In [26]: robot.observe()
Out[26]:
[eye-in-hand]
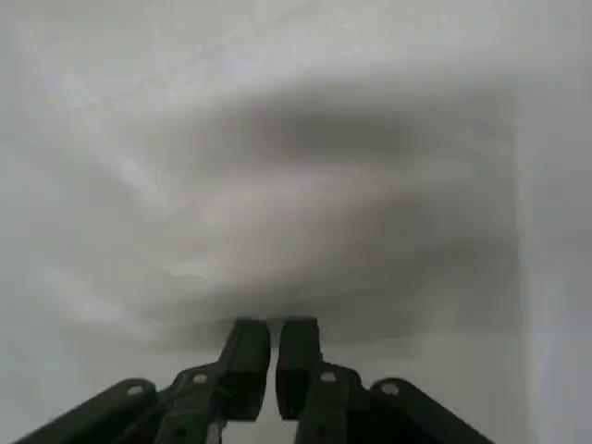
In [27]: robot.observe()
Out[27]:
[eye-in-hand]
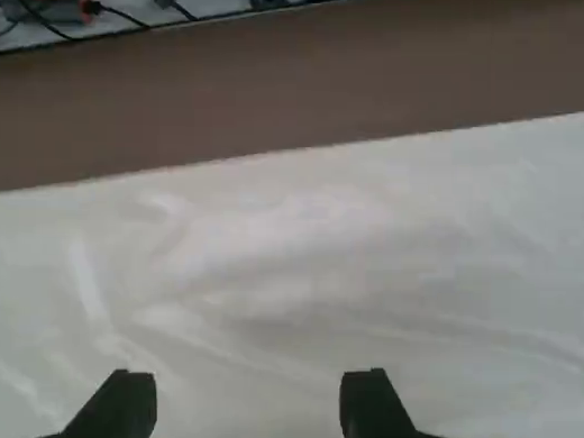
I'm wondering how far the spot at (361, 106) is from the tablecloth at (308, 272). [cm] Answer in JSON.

{"result_cm": 20.8}

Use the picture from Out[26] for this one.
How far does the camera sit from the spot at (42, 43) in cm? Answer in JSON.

{"result_cm": 13.9}

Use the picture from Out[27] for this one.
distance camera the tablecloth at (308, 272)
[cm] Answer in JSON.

{"result_cm": 52.4}

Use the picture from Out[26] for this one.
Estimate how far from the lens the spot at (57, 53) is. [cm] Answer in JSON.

{"result_cm": 13.9}

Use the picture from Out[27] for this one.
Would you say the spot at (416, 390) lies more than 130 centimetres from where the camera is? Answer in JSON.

{"result": false}

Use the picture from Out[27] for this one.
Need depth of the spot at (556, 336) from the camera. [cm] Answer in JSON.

{"result_cm": 52.1}

